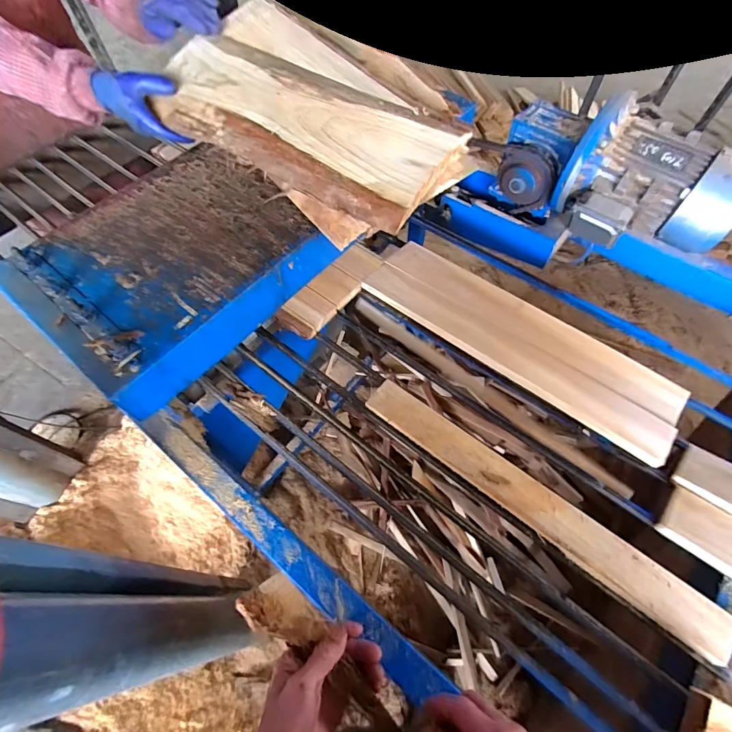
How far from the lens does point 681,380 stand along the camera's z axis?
159.2 centimetres

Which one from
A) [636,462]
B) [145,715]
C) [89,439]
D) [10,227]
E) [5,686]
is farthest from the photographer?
[89,439]

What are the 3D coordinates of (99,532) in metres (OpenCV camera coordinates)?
(-0.873, 0.546, 1.288)

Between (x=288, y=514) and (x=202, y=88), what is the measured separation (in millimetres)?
1107

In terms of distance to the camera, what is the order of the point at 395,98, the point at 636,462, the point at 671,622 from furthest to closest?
the point at 395,98, the point at 636,462, the point at 671,622

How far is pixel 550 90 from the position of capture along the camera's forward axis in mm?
2190

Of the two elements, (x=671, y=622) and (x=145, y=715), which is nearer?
(x=671, y=622)

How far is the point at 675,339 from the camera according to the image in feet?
5.671

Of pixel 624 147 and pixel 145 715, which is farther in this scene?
pixel 145 715

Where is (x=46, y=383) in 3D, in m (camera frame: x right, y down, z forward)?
(-1.192, 0.065, 1.466)

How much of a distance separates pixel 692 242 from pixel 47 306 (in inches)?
37.51

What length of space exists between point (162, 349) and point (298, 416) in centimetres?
96.6

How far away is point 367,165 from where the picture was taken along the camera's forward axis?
53.9cm

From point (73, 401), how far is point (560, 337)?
1.666m

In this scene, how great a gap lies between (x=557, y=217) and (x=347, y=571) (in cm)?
110.0

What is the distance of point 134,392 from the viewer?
1.557 ft

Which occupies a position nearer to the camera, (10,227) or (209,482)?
(209,482)

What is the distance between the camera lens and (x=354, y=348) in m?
1.490

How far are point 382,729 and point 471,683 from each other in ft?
3.039

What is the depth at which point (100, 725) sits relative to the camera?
100.8 cm

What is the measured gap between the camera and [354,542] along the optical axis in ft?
4.008

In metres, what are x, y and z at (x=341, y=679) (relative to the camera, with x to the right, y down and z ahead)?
(-0.024, 0.305, 0.384)

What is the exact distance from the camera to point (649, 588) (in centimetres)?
44.7
